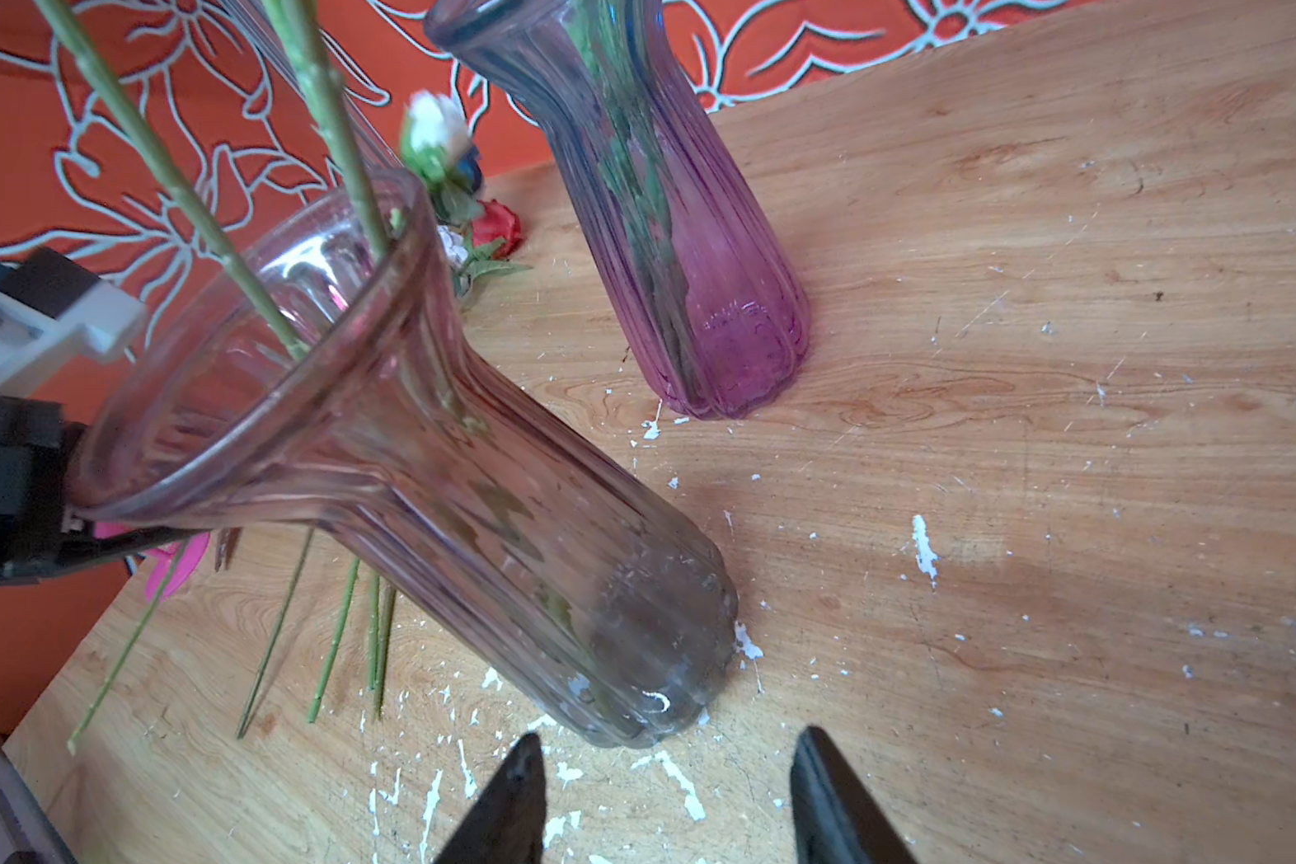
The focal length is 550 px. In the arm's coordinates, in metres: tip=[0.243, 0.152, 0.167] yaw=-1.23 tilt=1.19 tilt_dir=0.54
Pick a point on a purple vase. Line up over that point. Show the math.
Purple vase: pixel (556, 29)
Where the gripper would land: (858, 850)
Offset right in the image ≈ -0.019 m
Offset up in the image ≈ 0.197 m
Image right, in the arm's axes = (cos(yaw), sin(yaw)) = (cos(-1.23), sin(-1.23)) = (0.334, -0.942)
Image up, in the arm's axes = (-sin(yaw), cos(yaw)) = (0.942, 0.334)
Move = offset right × image right + offset up × image up = -0.019 × (0.334, -0.942) + 0.197 × (0.942, 0.334) = (0.179, 0.084) m
Goal = tip + move = (0.243, 0.152) + (0.179, 0.084) = (0.422, 0.236) m
Distance to move = √(0.179² + 0.084²) = 0.198 m
Lined up already (within 0.02 m)? 0.198 ≥ 0.02, so no
